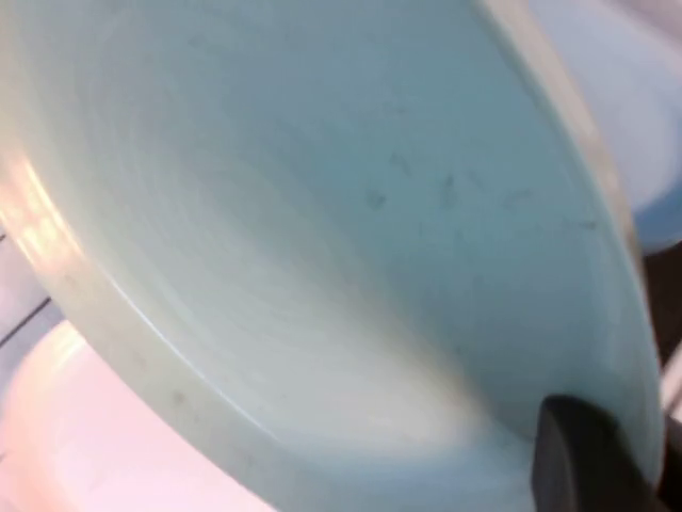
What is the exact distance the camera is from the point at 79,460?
1.296 feet

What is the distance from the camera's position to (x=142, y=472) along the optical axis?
0.395m

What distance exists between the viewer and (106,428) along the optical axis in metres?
0.398

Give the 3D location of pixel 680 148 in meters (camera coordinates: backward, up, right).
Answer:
(-0.386, 0.068, 0.207)

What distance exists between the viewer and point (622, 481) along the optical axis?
0.275 ft

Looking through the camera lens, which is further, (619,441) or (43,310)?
(43,310)

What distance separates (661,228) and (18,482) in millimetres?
417

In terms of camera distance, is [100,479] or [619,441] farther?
[100,479]

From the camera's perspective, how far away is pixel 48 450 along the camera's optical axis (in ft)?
1.291

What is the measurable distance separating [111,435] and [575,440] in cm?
35.6

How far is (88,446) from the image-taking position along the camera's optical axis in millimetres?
396

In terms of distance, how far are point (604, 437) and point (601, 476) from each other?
0.039ft

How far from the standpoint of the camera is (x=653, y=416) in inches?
3.89

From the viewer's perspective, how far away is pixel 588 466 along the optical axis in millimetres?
87

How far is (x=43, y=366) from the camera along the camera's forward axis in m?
0.399

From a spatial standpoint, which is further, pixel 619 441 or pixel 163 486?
pixel 163 486

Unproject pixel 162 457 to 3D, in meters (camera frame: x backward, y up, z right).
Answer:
(-0.396, -0.119, -0.104)

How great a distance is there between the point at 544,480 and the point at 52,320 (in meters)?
0.382

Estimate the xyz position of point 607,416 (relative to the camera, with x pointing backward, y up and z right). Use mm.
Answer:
(-103, -24, 44)

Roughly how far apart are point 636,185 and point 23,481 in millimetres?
413
